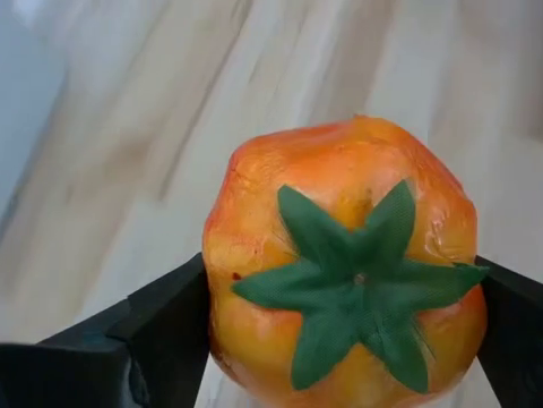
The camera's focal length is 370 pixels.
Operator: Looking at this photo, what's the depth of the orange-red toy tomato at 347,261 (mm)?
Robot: About 71 millimeters.
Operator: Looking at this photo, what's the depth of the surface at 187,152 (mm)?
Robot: About 243 millimeters.
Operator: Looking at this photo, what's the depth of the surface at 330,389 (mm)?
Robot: About 75 millimeters.
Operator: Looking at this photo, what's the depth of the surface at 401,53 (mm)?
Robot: About 244 millimeters.
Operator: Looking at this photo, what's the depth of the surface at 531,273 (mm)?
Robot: About 187 millimeters.
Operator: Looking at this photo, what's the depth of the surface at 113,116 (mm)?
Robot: About 260 millimeters.
